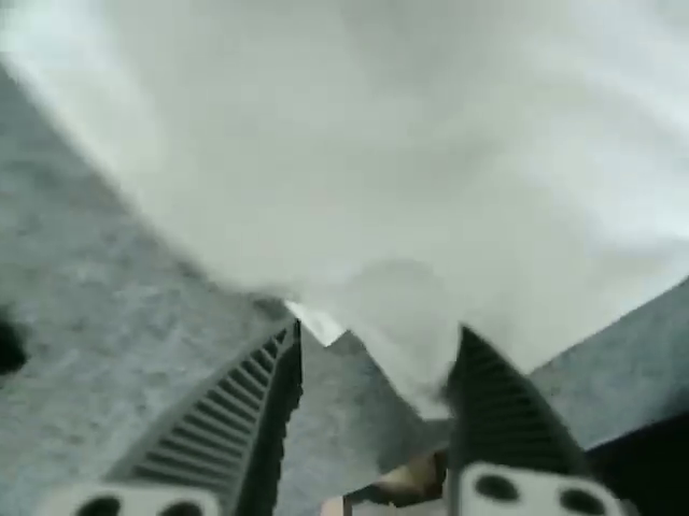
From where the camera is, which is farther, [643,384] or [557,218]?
[643,384]

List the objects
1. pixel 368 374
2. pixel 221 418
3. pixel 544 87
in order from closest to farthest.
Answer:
pixel 221 418, pixel 544 87, pixel 368 374

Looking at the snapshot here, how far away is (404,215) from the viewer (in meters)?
0.151

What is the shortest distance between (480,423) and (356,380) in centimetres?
9.8

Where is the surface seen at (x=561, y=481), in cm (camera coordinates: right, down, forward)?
(3.4, 3.4, 7.4)

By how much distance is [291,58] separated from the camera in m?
0.120

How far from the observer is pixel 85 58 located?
0.362ft

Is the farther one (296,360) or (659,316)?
(659,316)

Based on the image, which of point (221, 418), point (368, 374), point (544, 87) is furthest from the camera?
point (368, 374)

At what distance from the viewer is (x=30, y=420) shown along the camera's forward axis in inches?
7.10

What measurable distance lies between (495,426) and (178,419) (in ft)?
0.195

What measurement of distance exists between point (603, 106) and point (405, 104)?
54 mm

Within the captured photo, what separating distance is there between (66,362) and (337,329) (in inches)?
3.69

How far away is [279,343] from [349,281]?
4.3 cm

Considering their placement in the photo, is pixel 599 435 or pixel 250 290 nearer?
pixel 250 290

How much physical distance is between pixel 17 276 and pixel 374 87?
11.5 centimetres

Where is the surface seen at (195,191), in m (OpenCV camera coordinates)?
(-0.039, -0.018, 0.135)

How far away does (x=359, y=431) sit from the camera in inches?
8.20

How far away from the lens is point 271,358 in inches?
4.46

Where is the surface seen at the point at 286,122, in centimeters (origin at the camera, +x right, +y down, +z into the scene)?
(-1.3, -3.6, 13.1)

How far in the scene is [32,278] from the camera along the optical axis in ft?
0.475

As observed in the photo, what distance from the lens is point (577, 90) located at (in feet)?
0.433

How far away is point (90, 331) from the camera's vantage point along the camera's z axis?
0.529ft
